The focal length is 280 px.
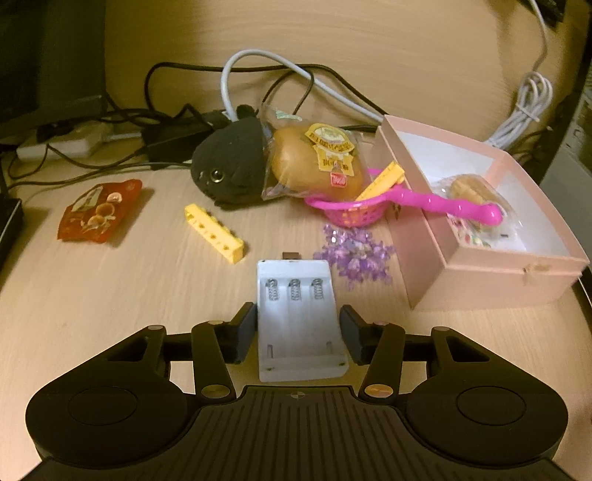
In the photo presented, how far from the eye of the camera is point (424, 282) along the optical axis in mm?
172

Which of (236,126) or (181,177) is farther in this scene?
(181,177)

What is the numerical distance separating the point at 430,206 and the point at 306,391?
0.463 feet

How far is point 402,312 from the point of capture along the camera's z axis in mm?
185

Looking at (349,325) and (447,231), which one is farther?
(447,231)

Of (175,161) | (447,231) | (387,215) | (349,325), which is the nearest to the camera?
(349,325)

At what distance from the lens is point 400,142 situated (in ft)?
0.74

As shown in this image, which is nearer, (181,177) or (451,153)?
(181,177)

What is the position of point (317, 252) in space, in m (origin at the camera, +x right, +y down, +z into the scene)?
(0.016, 0.007, 0.212)

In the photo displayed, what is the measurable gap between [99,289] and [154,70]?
26.9 centimetres

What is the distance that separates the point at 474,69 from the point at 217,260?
394 mm

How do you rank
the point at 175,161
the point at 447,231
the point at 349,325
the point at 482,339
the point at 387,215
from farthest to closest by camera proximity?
the point at 175,161 → the point at 387,215 → the point at 482,339 → the point at 447,231 → the point at 349,325

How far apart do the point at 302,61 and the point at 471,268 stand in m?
0.29

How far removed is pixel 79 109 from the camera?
165 mm

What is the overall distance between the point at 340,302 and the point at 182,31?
13.52 inches

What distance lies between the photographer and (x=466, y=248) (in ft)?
0.47

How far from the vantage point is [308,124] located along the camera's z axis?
196mm

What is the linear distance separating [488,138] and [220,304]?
1.432ft

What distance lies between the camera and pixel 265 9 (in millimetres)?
233

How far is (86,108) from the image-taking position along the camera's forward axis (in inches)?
6.53

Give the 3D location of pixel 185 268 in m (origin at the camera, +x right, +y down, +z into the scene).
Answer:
(-0.080, 0.018, 0.191)

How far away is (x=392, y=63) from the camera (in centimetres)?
27.8

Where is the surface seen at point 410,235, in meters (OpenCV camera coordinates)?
(0.086, -0.005, 0.198)
